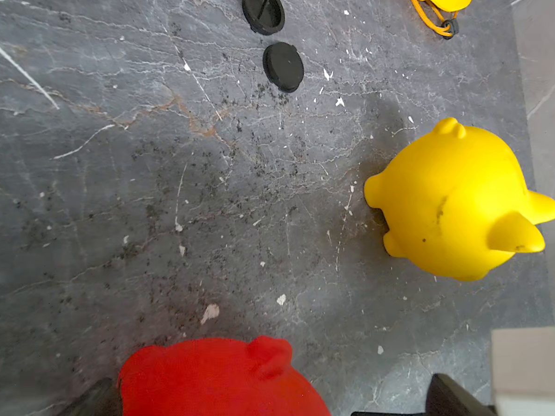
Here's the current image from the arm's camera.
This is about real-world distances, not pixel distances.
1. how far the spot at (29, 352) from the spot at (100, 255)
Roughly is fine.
about 47 mm
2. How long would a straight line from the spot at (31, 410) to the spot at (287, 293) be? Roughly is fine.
about 144 mm
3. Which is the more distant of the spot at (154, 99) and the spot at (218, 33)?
the spot at (218, 33)
